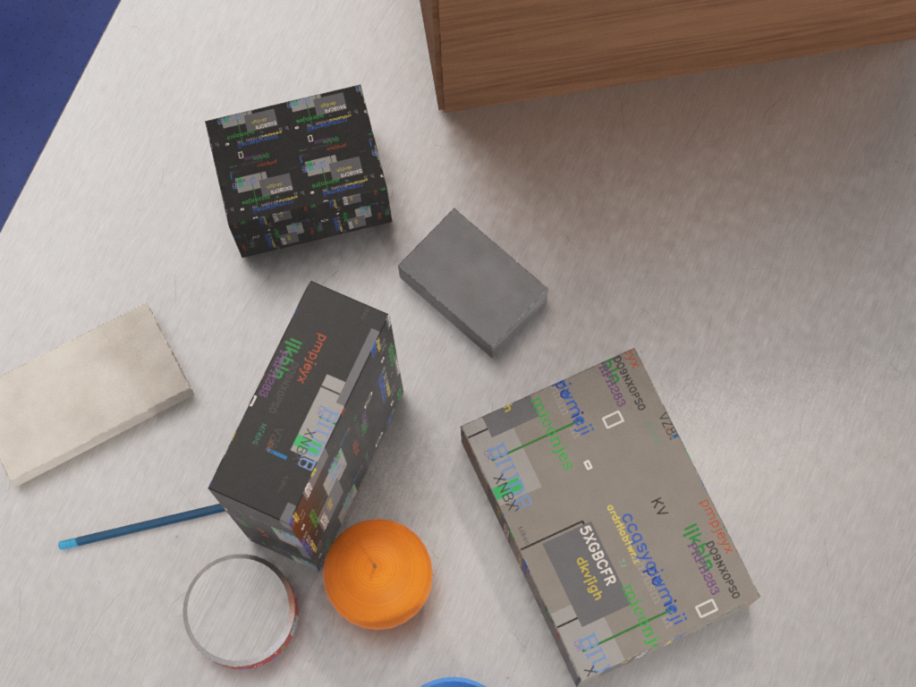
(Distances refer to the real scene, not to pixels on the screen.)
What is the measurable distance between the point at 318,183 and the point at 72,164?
23.2 centimetres

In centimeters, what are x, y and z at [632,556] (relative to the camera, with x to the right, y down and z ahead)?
(13.0, 15.9, 130.2)

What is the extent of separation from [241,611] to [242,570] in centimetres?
3.1

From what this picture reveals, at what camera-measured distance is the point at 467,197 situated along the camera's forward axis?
1442mm

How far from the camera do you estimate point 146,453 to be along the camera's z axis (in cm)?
138.8

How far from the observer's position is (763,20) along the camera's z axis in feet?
4.553

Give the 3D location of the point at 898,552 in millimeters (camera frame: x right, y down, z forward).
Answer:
(343, 162, 1358)

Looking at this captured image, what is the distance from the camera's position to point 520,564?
1.349 meters

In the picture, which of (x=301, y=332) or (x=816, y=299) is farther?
(x=816, y=299)

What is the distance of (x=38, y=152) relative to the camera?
83.21 inches

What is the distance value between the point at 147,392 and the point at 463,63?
0.359m

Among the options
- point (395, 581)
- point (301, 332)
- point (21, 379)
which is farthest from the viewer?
point (21, 379)

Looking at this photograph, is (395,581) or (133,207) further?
(133,207)

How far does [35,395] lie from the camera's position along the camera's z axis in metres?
1.379

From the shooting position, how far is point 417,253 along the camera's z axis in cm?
139.5

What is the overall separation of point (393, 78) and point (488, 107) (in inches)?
3.35

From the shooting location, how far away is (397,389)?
1.361 metres

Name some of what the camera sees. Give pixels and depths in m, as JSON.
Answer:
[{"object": "can", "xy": [241, 611], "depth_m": 1.318}]
